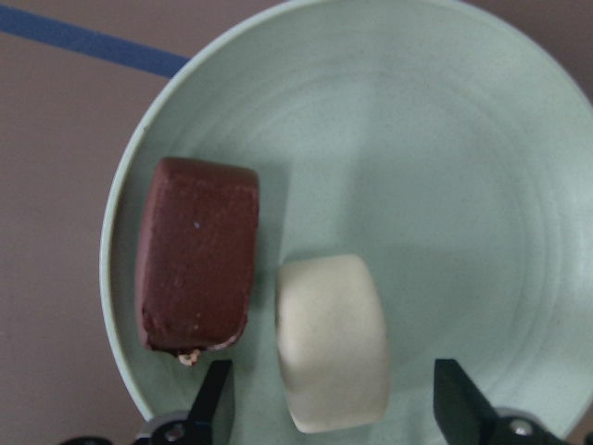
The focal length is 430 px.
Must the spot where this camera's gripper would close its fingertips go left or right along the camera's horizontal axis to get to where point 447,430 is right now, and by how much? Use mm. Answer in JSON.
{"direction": "right", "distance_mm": 35}

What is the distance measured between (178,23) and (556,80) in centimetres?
14.6

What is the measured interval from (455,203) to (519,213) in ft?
0.09

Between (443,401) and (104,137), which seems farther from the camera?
(104,137)

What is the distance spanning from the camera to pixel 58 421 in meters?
0.17

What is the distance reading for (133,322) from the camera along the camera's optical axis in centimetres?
14.8

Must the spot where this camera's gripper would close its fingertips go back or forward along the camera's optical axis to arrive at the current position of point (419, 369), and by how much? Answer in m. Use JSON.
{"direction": "forward", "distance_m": 0.020}

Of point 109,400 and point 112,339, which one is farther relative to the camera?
point 109,400

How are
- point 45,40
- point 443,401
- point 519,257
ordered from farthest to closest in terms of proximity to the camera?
point 519,257 → point 45,40 → point 443,401

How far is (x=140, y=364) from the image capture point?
5.81 inches

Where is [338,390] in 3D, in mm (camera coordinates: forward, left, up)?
(147, -13, -58)

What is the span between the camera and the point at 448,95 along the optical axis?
0.17 meters

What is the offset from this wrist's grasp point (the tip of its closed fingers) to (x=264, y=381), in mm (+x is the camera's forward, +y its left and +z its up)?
(10, 26, -5)

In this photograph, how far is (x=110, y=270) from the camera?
14.5 centimetres

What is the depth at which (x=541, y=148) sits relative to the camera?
0.567 ft

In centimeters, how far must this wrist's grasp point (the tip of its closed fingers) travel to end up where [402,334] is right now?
3.8

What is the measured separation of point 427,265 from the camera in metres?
0.18

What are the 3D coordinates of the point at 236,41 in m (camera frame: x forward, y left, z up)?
(0.149, 0.022, 0.063)

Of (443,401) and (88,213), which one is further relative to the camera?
(88,213)

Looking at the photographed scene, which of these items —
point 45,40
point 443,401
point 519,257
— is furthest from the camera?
point 519,257

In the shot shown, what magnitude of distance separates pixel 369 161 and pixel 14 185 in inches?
5.44

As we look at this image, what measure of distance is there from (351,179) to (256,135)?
0.04 meters

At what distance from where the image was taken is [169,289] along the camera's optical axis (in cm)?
13.0

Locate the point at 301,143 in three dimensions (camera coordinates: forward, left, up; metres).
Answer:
(0.170, 0.000, 0.031)

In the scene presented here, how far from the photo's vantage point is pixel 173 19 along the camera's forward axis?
16.7 cm

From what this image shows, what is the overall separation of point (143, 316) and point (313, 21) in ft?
0.38

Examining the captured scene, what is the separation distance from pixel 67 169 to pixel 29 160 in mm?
14
